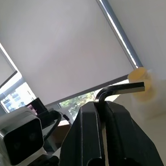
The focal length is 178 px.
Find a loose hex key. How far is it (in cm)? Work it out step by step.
Position in the image: (119, 89)
Edge pixels: (96, 96), (144, 84)
Size in the image = sqrt((144 - 96)^2 + (96 - 84)^2) = 49 px
Physical size ≈ 2.8 cm
Depth = focal length * physical size / size in the image = 178 * 2.8 / 49 = 10.2 cm
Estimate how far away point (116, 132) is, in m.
0.067
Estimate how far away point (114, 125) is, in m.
0.071
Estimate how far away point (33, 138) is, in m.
0.188
